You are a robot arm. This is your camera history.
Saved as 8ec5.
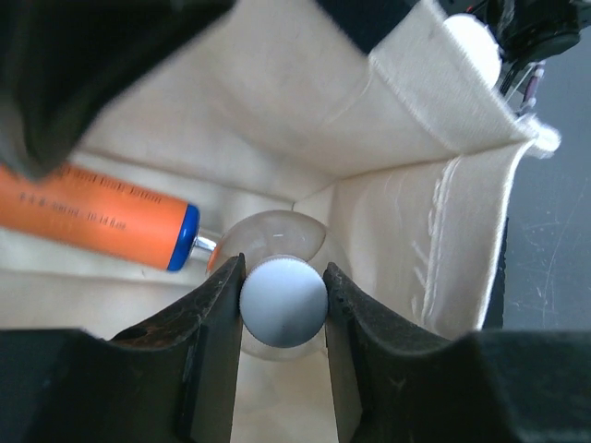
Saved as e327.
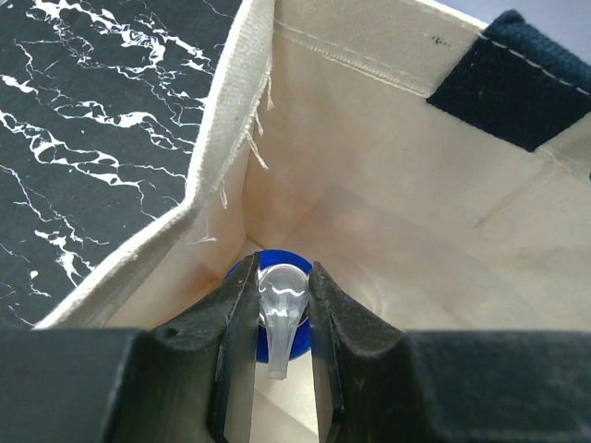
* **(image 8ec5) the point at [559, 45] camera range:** 28.0 cm
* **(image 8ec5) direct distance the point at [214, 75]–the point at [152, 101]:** 6.2 cm
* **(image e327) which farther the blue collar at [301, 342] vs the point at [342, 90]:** the blue collar at [301, 342]
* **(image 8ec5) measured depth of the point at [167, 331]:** 7.8 cm
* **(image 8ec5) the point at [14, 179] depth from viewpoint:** 23.0 cm
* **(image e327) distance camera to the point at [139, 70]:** 35.5 cm
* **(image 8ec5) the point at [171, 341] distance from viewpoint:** 6.9 cm
